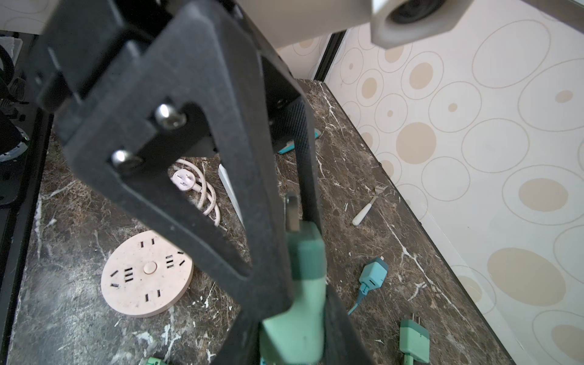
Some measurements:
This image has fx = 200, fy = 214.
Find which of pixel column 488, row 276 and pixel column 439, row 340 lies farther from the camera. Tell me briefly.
Pixel column 488, row 276, it's more distant.

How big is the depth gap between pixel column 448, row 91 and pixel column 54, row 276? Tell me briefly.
21.6 cm, approximately.

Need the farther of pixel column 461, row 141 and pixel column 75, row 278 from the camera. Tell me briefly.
Pixel column 461, row 141 is the farther one.

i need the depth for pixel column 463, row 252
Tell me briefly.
It's 49.1 cm away.

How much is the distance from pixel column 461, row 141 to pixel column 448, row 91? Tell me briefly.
Somewhere around 11.3 cm.

